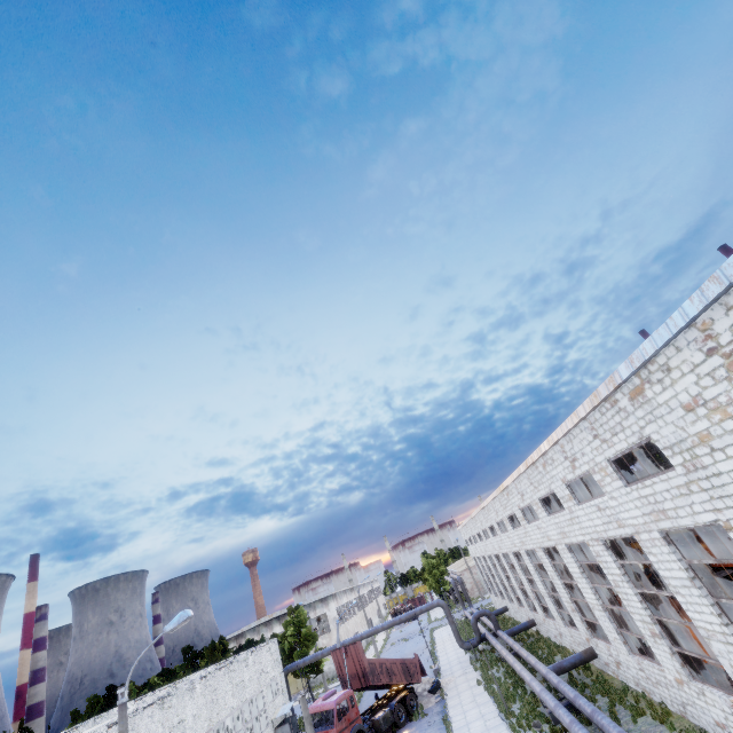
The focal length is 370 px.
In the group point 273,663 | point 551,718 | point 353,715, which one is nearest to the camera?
point 551,718

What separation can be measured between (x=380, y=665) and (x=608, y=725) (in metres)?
17.4

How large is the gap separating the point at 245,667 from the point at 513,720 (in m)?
20.0

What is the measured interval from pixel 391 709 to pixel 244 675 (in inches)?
449

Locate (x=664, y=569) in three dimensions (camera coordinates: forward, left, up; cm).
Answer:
(1254, -1021, -696)

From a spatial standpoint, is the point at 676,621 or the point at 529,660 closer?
the point at 676,621

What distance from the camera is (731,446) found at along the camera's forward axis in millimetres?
8492

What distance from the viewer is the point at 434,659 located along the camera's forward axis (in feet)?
128

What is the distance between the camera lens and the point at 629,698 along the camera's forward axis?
17.9 metres

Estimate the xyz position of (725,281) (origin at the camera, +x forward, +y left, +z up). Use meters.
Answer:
(7.02, -6.87, 1.63)

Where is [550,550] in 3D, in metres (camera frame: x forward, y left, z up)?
(24.31, -12.19, -12.19)

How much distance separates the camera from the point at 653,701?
16.5 metres

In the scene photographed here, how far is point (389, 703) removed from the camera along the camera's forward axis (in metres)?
26.5

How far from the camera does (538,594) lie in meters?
30.6

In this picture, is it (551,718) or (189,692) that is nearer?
(551,718)

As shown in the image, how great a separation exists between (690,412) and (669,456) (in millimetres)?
1898

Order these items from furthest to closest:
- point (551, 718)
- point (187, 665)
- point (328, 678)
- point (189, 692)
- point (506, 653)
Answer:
point (328, 678)
point (187, 665)
point (506, 653)
point (189, 692)
point (551, 718)

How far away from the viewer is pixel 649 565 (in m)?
35.6

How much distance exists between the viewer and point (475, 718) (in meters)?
22.5

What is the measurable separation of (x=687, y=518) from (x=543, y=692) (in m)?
14.9

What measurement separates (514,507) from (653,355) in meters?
19.8

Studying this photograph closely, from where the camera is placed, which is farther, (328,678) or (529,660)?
(328,678)

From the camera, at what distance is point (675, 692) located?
1490cm
